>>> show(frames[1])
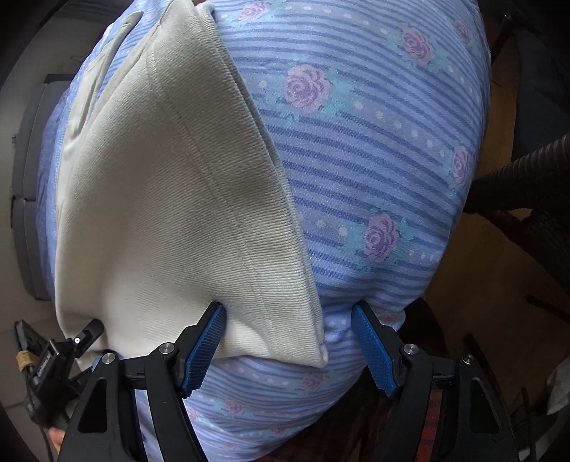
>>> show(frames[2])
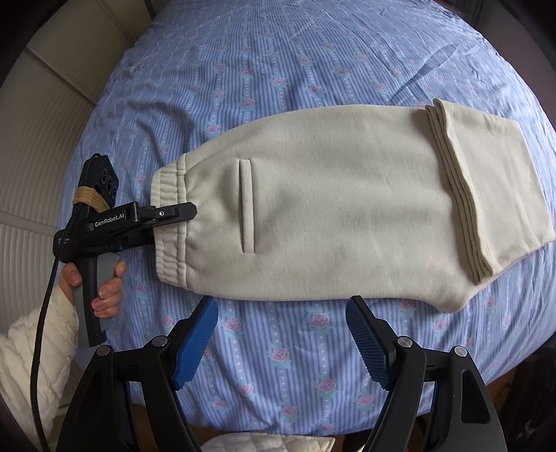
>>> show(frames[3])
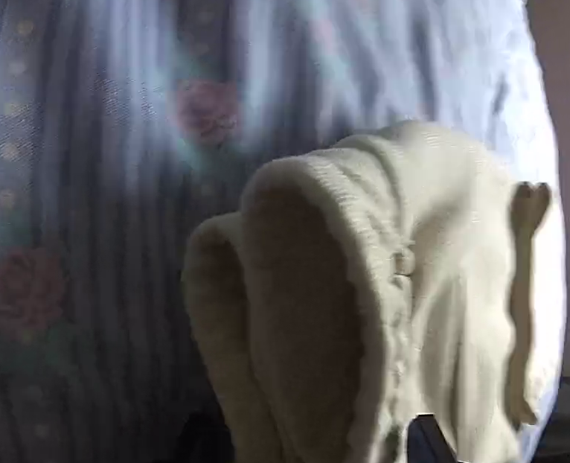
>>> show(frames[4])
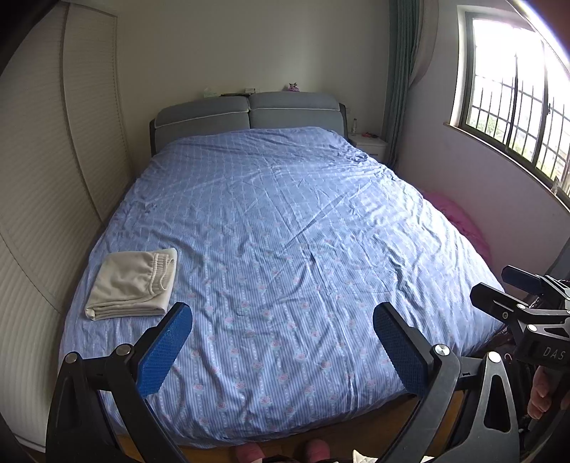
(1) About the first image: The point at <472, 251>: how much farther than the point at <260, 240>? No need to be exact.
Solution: 383 millimetres.
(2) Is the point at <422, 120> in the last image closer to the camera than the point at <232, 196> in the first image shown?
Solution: No.
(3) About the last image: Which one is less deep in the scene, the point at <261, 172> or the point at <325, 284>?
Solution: The point at <325, 284>.
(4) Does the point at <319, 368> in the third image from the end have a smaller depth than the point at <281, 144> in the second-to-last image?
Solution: No.
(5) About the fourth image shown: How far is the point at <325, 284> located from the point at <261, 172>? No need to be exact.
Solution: 759 millimetres.
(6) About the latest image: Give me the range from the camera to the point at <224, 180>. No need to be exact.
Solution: 1060 millimetres.
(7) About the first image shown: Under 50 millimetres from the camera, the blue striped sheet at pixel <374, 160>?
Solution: No.
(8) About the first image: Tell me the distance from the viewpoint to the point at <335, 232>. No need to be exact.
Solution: 84 millimetres.
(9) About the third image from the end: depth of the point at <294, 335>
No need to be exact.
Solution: 226 millimetres.
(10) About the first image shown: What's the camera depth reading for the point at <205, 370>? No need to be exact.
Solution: 79 millimetres.
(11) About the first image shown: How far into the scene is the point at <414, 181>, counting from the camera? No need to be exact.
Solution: 78 millimetres.
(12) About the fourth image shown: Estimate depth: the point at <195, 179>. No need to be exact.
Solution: 1102 millimetres.
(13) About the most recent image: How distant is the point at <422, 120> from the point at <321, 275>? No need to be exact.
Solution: 2009 millimetres.
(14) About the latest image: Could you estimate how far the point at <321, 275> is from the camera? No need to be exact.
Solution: 623 millimetres.
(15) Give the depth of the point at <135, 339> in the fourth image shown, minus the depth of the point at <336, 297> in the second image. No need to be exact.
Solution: 241 millimetres.
